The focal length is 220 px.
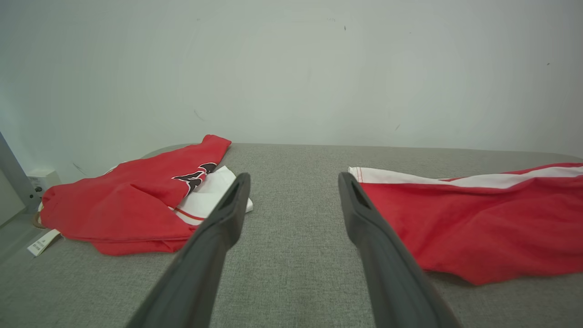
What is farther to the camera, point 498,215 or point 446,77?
point 446,77

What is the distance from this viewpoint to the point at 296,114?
60.6 centimetres

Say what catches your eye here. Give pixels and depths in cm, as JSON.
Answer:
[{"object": "small label", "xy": [43, 242], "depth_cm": 23.9}]

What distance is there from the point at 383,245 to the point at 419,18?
0.623m

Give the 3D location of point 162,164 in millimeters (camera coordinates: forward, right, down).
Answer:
(363, -208, 11)

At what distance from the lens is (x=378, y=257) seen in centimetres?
6.6

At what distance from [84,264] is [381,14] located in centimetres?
67.2

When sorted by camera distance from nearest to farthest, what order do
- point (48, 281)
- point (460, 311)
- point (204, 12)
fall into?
point (460, 311) < point (48, 281) < point (204, 12)

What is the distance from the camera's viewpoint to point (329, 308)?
0.177 metres

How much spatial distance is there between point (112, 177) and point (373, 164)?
408mm

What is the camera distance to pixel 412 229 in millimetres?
220

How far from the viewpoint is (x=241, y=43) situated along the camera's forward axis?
0.541m

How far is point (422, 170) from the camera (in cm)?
35.8

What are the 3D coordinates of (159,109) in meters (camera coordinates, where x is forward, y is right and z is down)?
(0.614, -0.361, -0.135)

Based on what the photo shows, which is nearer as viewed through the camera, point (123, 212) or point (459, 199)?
point (123, 212)

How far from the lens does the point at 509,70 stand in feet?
1.765

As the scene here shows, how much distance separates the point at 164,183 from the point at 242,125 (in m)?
0.381

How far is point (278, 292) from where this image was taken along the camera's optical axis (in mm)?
188
